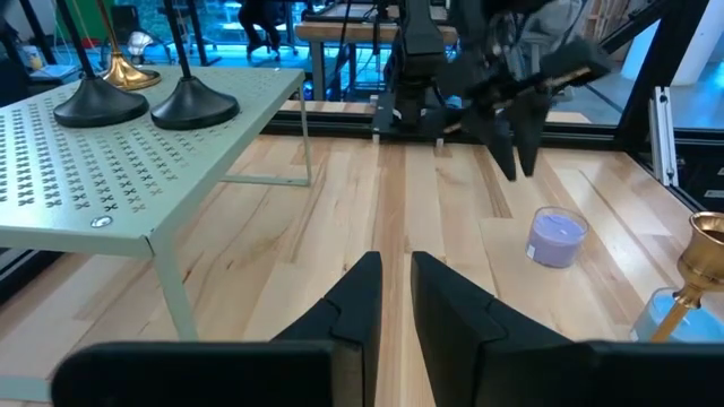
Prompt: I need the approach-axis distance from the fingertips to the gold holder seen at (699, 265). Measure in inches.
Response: 2.2 in

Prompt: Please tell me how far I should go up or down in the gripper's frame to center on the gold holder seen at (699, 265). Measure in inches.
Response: Down by 1.1 in

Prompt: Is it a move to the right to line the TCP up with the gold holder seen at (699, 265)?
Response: Yes

